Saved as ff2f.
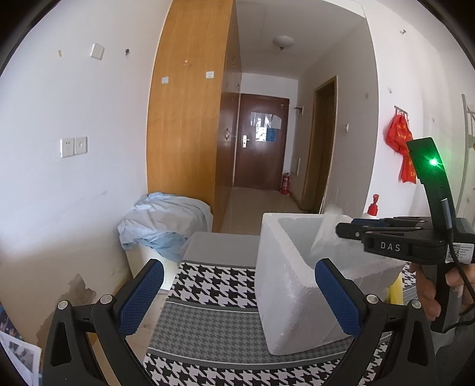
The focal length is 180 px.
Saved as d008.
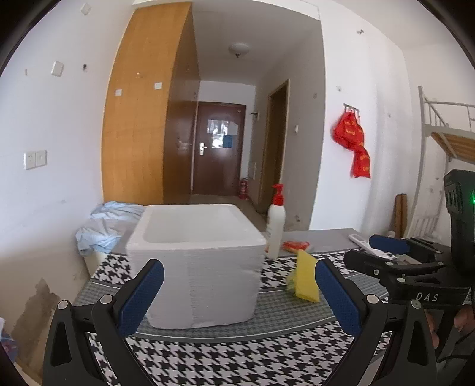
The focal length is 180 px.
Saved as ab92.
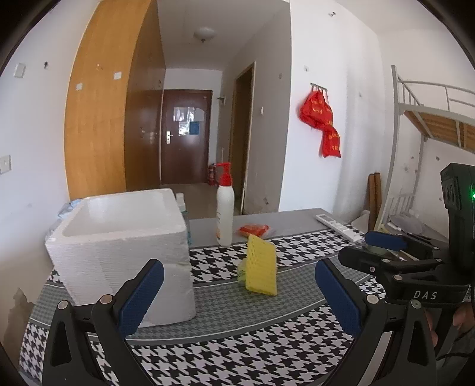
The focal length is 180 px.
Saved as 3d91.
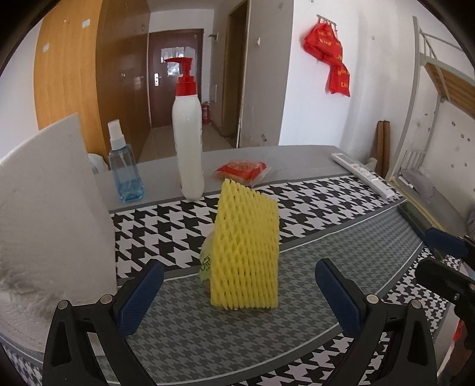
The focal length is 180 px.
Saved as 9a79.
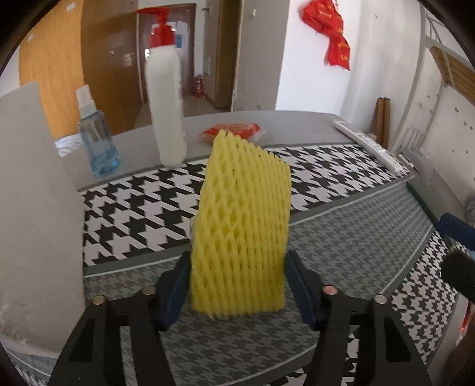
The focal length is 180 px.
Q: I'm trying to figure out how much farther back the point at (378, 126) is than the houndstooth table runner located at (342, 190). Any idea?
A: around 4 ft
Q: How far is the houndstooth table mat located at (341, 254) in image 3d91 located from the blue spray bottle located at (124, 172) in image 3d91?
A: around 1 ft
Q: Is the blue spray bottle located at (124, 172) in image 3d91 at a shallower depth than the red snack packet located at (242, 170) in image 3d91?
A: yep
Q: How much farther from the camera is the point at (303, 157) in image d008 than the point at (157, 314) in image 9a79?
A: 5 ft
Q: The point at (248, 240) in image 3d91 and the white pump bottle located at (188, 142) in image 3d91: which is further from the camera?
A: the white pump bottle located at (188, 142) in image 3d91
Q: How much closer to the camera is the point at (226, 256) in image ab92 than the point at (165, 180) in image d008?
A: 3 ft
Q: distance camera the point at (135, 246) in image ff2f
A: around 3 ft
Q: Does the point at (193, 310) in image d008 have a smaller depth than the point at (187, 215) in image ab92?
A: yep
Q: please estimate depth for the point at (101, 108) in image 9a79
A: around 3 ft
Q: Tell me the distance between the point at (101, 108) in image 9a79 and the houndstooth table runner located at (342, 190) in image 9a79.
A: around 5 ft
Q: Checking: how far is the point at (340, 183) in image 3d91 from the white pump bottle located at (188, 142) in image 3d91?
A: around 1 ft
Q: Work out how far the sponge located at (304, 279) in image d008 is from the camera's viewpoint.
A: around 1 ft
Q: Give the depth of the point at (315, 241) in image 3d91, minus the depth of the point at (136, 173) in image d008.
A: -4 ft
